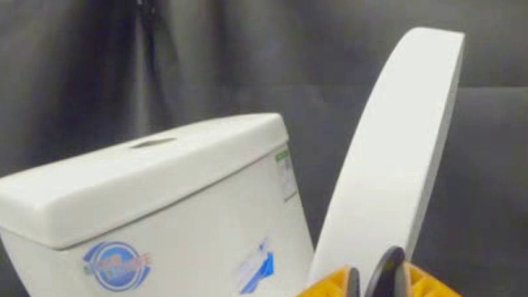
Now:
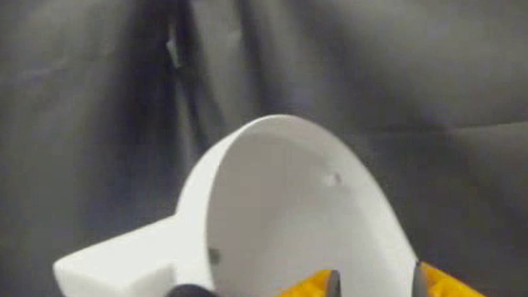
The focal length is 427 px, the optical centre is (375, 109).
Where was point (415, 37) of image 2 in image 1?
out of view
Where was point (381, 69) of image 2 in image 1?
[339, 23]
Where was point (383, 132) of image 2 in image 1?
[334, 86]
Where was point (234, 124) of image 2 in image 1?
[186, 66]
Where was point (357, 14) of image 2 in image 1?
out of view
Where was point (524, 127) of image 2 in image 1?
[476, 93]
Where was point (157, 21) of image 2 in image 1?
out of view
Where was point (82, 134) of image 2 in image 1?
[35, 64]
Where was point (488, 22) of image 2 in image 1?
out of view
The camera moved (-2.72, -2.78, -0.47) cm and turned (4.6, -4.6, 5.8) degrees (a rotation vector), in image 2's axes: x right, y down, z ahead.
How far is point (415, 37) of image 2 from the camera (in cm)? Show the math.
In image 1: out of view, so can't triangulate
Estimated depth ≈ 71.5 cm
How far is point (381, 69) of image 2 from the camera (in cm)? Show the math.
In image 1: (339, 23)
Lens distortion: too large to triangulate
Estimated depth ≈ 74.0 cm
